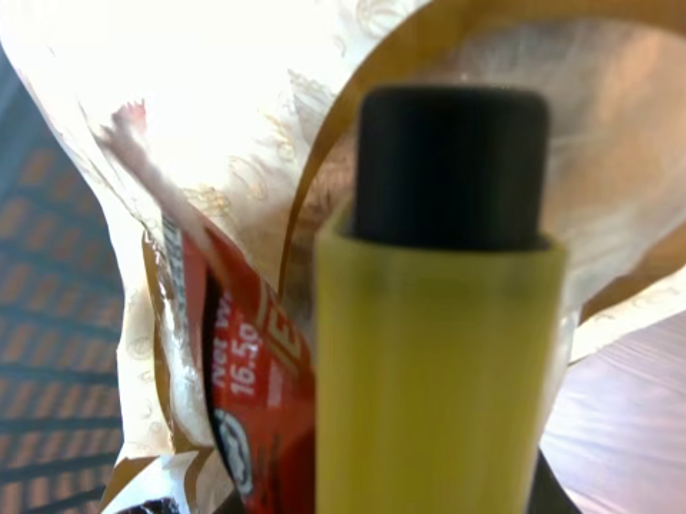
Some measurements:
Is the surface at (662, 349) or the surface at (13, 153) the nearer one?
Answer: The surface at (13, 153)
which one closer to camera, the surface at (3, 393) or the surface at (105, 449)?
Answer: The surface at (3, 393)
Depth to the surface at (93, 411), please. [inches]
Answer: 16.7 inches
